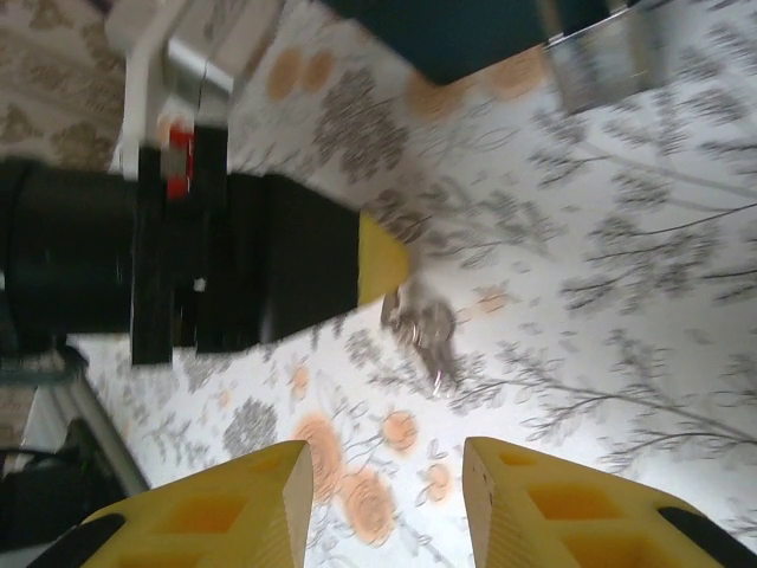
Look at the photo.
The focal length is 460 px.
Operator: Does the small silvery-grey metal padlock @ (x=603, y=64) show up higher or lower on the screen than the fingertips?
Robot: In the picture, the small silvery-grey metal padlock @ (x=603, y=64) appears higher than the fingertips.
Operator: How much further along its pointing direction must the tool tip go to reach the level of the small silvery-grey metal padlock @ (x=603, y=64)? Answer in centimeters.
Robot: About 9.1 centimeters.
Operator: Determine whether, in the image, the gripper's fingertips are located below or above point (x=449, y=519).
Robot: The gripper's fingertips appear above point (x=449, y=519) in the image.
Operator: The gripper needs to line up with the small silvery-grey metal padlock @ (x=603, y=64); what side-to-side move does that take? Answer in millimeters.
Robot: It comes to 70 millimeters right.
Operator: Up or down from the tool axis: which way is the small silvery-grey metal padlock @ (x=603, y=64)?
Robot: You'd move up.
